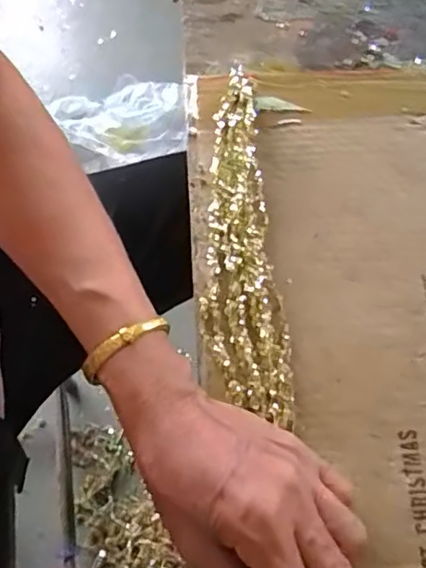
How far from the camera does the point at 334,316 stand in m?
0.350

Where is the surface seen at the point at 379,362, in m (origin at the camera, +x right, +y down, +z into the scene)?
(0.097, 0.044, 0.339)

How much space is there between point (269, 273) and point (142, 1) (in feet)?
3.579

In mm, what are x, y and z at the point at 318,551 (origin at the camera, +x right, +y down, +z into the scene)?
(46, 116, 263)

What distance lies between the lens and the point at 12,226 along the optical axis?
1.027ft

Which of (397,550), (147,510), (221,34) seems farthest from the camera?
(147,510)

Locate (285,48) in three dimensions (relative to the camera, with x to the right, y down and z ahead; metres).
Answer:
(0.056, -0.184, 0.432)

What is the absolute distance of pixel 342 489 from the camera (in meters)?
0.295

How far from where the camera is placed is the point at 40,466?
83.5cm

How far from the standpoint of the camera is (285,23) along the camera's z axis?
17.28 inches

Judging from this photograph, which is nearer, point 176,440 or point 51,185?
point 176,440

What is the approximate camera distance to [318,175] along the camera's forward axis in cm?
38.6

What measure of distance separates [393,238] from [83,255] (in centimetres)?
19.5

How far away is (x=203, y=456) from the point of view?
0.274 m

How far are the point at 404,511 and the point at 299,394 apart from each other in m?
0.080

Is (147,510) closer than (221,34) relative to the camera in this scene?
No

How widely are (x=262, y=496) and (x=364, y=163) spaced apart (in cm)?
23.3

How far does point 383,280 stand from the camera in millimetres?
357

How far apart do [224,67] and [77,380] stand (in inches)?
24.00

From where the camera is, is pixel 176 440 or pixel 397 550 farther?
pixel 397 550

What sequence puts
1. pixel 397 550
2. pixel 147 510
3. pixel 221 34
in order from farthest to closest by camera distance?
pixel 147 510 → pixel 221 34 → pixel 397 550

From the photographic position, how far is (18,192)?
0.310 metres

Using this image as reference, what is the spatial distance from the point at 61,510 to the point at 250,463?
25.66 inches
